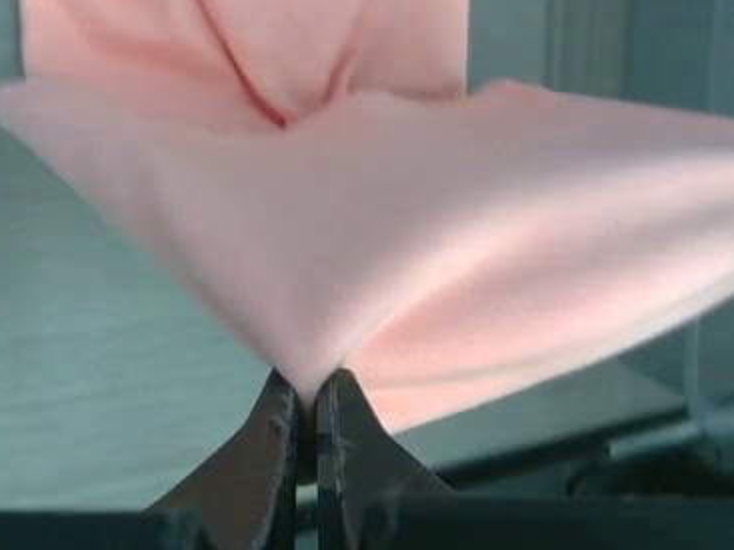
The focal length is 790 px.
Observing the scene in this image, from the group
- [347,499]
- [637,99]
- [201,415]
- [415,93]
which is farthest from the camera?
[637,99]

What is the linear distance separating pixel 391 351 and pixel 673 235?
0.102 meters

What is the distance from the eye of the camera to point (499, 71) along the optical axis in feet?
1.452

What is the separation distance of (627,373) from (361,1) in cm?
30.9

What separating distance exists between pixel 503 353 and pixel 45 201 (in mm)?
222

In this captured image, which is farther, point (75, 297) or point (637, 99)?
point (637, 99)

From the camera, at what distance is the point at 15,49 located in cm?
30.8

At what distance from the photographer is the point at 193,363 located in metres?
0.368

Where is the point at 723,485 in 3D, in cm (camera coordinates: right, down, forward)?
(23.6, 13.9, 52.6)

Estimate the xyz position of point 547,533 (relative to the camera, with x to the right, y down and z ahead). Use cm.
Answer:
(0.8, 1.1, 3.3)

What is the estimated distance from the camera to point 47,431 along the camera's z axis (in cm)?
33.5

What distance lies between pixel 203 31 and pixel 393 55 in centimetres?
10.1

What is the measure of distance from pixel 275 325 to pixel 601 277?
3.64 inches

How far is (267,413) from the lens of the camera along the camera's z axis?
0.114m

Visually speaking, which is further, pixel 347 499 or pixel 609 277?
pixel 609 277

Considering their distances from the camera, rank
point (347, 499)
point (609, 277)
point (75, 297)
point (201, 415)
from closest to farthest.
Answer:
1. point (347, 499)
2. point (609, 277)
3. point (75, 297)
4. point (201, 415)

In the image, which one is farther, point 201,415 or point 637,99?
point 637,99

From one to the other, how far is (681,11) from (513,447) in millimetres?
284

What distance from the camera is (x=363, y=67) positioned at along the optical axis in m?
0.392

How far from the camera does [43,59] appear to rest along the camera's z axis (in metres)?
0.313

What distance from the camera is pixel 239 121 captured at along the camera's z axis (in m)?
0.360

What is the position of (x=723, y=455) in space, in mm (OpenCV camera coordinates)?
(268, 136, 599)

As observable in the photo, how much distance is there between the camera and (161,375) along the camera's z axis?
1.181ft
